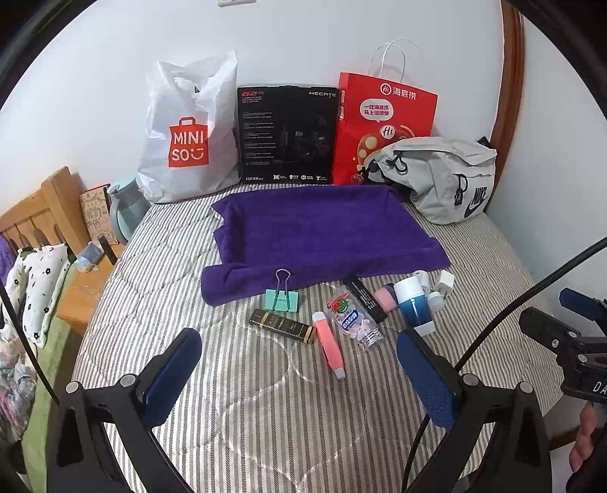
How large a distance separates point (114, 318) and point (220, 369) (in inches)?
7.73

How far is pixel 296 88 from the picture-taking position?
0.372m

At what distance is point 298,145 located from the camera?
465 millimetres

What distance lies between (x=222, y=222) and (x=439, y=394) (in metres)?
0.431

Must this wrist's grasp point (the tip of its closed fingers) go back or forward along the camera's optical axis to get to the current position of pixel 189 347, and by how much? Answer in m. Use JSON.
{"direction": "back", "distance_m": 0.039}

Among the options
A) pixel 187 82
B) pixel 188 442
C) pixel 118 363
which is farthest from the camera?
pixel 187 82

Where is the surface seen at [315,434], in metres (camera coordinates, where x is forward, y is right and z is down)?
(0.187, 0.016, 0.172)

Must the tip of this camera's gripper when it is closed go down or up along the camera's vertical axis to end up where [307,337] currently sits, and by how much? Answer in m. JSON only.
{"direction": "down", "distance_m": 0.051}

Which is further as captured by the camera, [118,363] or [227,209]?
[227,209]

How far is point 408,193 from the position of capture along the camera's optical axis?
0.496 m

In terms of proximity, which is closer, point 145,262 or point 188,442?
point 188,442

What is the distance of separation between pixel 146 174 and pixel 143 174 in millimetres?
14

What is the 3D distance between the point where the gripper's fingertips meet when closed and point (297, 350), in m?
0.143

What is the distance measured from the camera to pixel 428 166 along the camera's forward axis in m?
0.393

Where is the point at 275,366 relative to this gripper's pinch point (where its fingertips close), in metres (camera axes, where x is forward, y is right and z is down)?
(0.110, -0.027, 0.080)

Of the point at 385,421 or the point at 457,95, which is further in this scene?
the point at 457,95

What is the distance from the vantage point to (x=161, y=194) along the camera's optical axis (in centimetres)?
44.4

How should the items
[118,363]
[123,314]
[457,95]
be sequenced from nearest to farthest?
[118,363]
[123,314]
[457,95]

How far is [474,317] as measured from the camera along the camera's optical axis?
0.934ft

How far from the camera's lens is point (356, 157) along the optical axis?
47.0 centimetres

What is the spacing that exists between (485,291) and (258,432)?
1.367ft

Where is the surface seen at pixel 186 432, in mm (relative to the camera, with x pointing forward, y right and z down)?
(175, -120, 178)

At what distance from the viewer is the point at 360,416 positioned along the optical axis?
0.200m

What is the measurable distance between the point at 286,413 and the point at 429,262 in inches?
12.01

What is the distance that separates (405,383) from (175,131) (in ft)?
1.822

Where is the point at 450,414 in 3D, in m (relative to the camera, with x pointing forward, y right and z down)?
(0.053, 0.050, 0.051)

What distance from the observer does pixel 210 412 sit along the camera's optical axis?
7.74 inches
